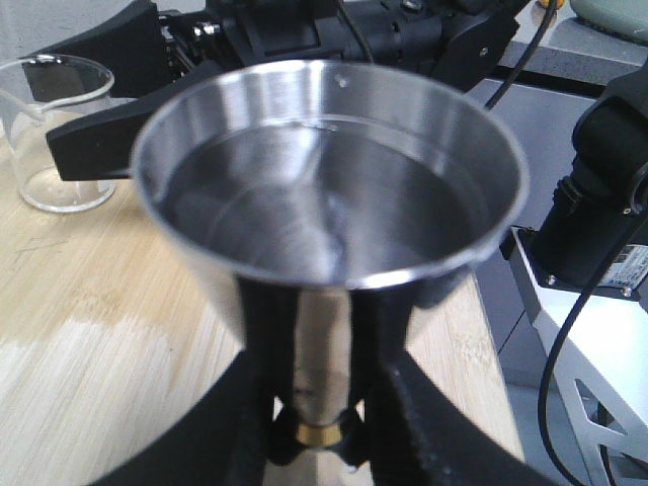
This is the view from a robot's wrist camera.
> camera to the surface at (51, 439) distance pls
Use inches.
About 6.3 inches.
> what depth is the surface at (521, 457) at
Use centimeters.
The depth is 18.2 centimeters.
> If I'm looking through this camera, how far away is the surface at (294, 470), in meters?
It's roughly 0.121 meters from the lens.
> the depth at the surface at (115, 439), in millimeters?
163 millimeters.
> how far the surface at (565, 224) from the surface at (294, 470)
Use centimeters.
It comes to 37.9 centimeters.
